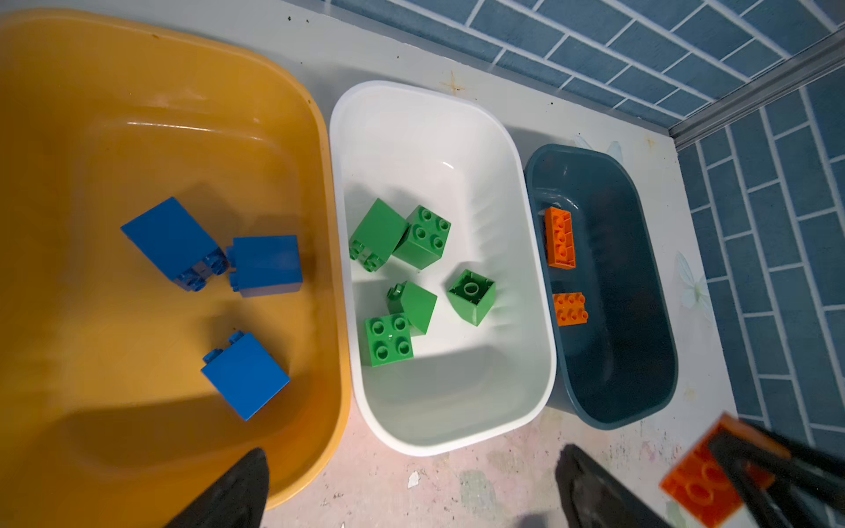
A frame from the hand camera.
longest extent of the green block at pixel (380,232) = 46mm
the green block at pixel (380,232) camera depth = 228mm
the green block at pixel (380,232) width across = 31mm
the green lego at pixel (420,246) grasp width = 32mm
camera depth of the blue lego at pixel (165,232) = 175mm
